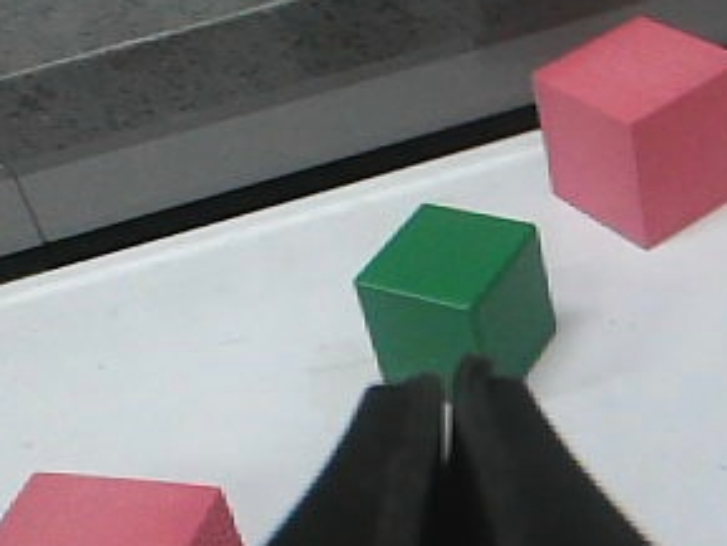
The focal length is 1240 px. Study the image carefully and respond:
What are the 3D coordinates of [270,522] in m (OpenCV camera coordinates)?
(-0.030, 0.082, 0.422)

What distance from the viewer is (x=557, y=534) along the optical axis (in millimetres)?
85

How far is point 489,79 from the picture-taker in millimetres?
551

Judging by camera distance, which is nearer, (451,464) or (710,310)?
(451,464)

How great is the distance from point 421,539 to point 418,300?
32.7cm

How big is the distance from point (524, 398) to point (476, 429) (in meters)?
0.010

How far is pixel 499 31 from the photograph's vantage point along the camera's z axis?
53.2 cm

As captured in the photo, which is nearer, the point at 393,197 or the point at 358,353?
the point at 358,353

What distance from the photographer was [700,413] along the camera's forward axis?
1.352 ft

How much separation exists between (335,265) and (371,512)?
1.423 ft

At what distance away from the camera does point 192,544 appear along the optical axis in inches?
13.29

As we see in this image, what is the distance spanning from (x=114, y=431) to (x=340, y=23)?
0.188m

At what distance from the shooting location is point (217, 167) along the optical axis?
0.562 meters

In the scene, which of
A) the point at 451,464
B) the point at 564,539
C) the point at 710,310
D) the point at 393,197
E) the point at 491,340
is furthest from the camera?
the point at 393,197

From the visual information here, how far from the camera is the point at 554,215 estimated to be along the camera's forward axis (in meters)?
0.515

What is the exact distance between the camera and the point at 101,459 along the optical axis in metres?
0.464

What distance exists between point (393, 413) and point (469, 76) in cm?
45.4

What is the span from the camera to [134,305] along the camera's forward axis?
1.746 feet

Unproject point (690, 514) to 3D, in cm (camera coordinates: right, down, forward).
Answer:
(10.0, 7.4, 38.2)

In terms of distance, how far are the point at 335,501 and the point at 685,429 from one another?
337 mm

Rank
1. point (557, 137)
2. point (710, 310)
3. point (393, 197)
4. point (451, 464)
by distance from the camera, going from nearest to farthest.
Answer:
point (451, 464) < point (710, 310) < point (557, 137) < point (393, 197)

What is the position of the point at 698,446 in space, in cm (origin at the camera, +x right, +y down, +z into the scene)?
(10.8, 5.6, 40.1)
